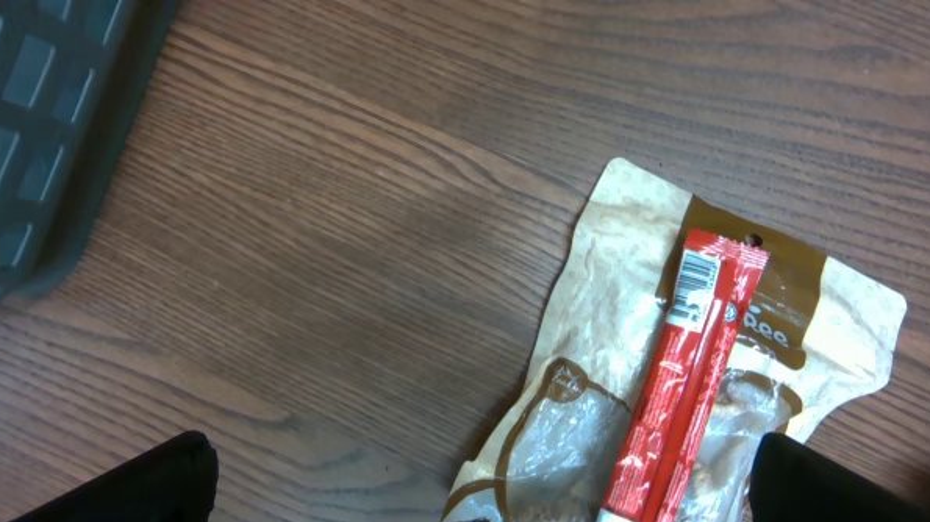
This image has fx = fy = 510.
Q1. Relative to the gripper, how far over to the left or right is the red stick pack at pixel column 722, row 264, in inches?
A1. It's 4.1 in to the right.

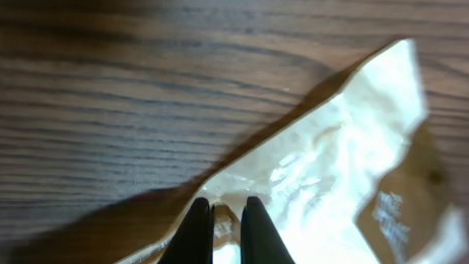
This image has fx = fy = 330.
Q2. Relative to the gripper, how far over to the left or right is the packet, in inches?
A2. It's 2.1 in to the right.

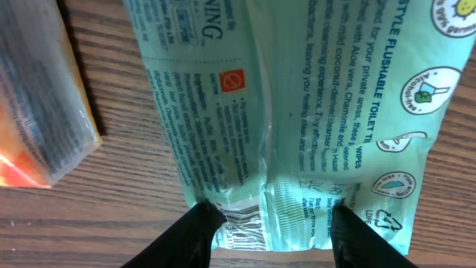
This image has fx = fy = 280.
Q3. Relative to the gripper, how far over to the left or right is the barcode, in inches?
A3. It's 0.4 in to the left.

